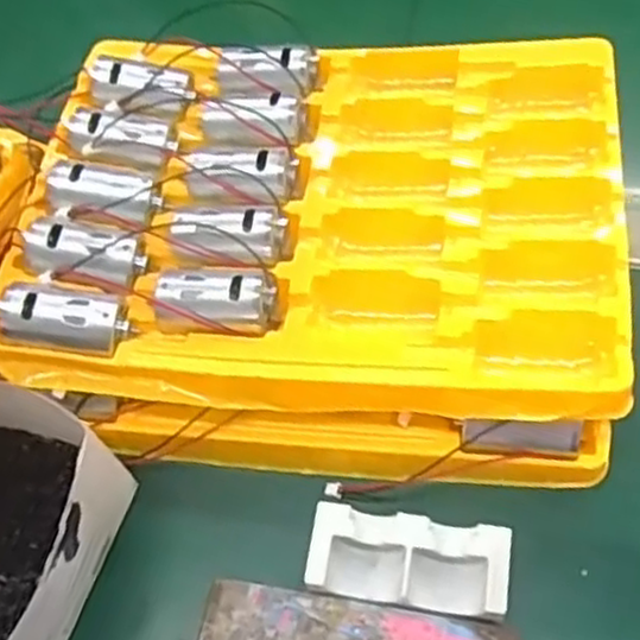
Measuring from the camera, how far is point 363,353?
423 millimetres

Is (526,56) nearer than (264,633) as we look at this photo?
No

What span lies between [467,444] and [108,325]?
19.0 cm

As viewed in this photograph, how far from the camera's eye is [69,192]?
0.47 m

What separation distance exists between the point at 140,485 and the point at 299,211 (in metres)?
0.17

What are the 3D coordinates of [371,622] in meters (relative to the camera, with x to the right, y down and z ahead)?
(0.024, 0.142, 0.397)

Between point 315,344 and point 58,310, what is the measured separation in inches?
5.16

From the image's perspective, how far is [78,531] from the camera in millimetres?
380

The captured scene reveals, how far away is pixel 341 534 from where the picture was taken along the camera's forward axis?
15.95 inches

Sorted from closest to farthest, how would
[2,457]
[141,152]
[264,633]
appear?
[264,633] < [2,457] < [141,152]

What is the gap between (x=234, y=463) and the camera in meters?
0.45

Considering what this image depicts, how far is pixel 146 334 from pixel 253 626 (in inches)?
6.18

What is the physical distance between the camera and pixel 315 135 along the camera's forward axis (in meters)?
0.51

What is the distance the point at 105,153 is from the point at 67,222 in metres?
0.05

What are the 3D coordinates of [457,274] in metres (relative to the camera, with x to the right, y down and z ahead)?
(0.071, -0.023, 0.431)

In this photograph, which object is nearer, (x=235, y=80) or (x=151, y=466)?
(x=151, y=466)

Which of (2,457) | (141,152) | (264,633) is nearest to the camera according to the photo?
(264,633)

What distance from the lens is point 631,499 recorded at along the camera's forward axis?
495 mm

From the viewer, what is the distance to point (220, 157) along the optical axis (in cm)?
47.5

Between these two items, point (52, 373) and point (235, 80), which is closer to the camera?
point (52, 373)

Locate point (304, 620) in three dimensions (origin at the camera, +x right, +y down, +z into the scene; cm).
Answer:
(-0.7, 14.3, 40.3)

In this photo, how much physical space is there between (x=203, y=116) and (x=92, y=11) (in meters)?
0.41

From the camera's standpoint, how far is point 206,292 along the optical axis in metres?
0.43
